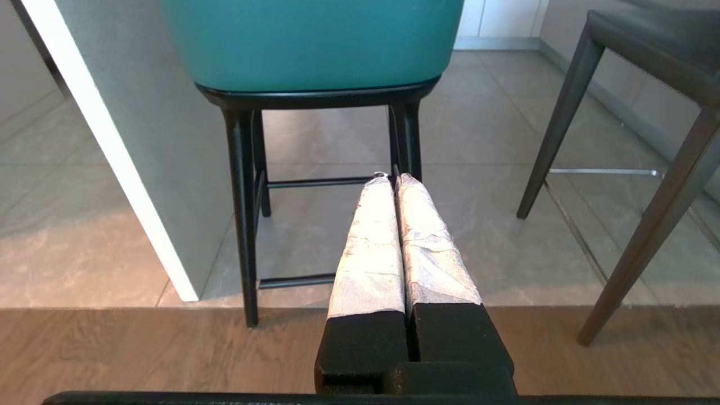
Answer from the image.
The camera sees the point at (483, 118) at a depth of 1.6 meters.
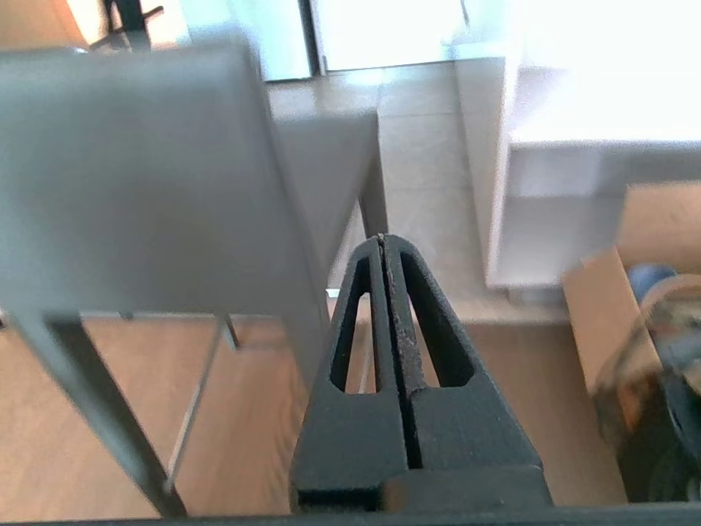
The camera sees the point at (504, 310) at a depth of 1.1 meters.
